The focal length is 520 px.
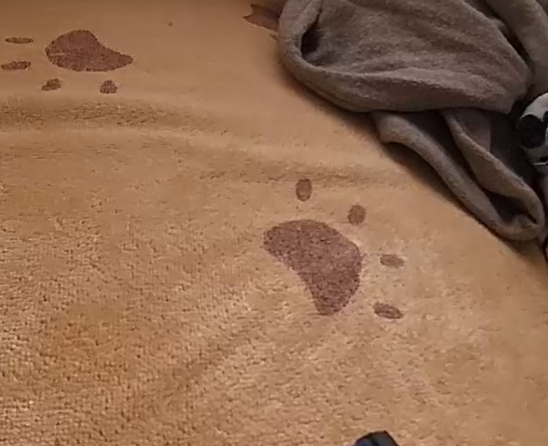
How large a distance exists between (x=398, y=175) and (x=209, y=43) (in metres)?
0.12

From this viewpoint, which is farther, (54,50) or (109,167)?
(54,50)

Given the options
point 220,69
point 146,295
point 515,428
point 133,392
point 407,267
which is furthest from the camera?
point 220,69

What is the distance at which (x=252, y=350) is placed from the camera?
0.15 metres

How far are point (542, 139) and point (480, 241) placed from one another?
0.231 ft

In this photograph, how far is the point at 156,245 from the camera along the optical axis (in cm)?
16.2

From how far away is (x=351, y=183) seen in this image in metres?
0.23

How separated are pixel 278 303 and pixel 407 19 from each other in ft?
0.63

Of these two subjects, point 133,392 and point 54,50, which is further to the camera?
point 54,50

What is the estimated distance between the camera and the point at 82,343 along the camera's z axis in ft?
0.42

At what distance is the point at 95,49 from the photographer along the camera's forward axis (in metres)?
0.23

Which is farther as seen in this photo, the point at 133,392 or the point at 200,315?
the point at 200,315

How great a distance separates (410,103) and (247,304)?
0.512 ft

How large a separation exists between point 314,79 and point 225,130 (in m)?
0.07

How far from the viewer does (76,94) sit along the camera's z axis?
203 mm

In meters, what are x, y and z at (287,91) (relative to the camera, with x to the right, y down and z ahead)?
(0.009, -0.068, 0.264)

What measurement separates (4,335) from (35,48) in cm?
15.9

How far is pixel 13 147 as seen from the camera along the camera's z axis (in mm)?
169

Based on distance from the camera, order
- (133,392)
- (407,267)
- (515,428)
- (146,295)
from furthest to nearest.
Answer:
(407,267), (515,428), (146,295), (133,392)

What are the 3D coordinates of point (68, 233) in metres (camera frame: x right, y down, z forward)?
(-0.064, 0.003, 0.151)

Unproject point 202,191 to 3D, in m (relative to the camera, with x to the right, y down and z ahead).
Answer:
(-0.026, -0.012, 0.187)

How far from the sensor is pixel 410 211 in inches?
9.07

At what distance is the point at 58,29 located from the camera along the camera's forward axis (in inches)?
9.40
